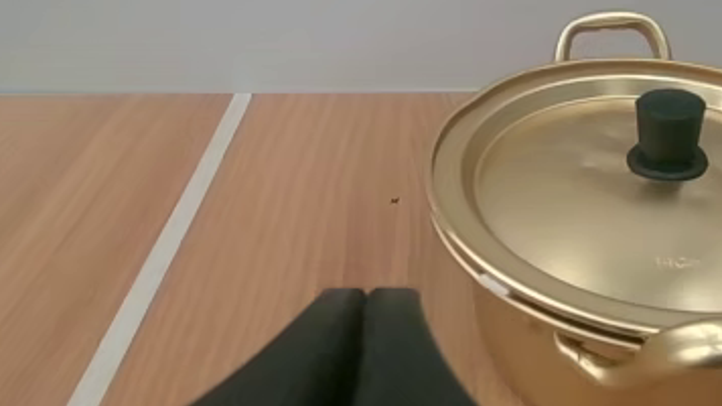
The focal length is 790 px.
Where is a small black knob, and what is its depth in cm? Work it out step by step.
Pixel: (668, 132)
Edges: (667, 88), (667, 181)
Size in pixels = 181 − 88 = 93 px
True size ≈ 3.3 cm
Depth = focal length × true size ÷ size in pixels = 790 × 3.3 ÷ 93 = 28.0 cm
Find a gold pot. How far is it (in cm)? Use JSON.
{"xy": [684, 380], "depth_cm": 22.4}
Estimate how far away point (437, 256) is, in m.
0.36
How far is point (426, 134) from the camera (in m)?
0.45
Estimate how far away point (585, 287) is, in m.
0.23
